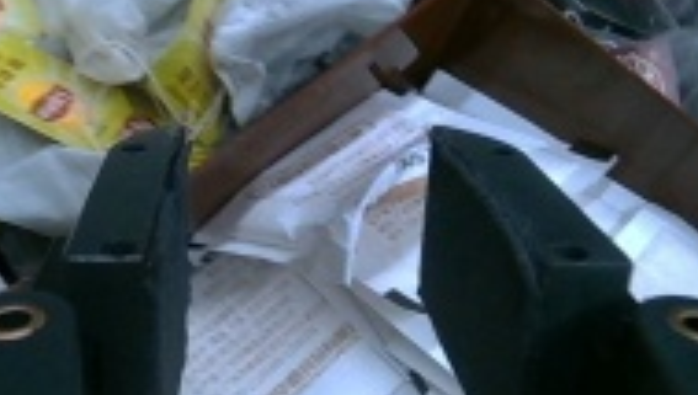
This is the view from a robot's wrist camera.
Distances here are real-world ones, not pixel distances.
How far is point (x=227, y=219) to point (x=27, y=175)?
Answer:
That's roughly 4.5 centimetres.
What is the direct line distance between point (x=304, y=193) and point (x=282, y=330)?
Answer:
Roughly 2.9 centimetres in a straight line.
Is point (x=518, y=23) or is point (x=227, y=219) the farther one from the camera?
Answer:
That would be point (x=518, y=23).
